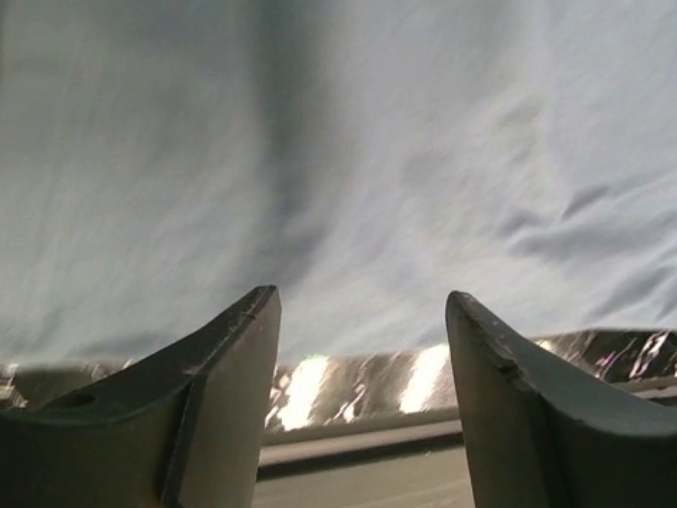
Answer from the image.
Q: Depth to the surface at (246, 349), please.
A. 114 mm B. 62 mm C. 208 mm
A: A
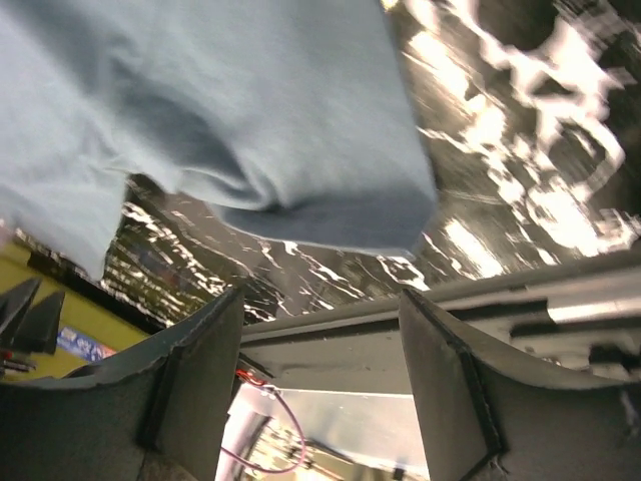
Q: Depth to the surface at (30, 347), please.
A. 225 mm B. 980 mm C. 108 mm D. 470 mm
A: D
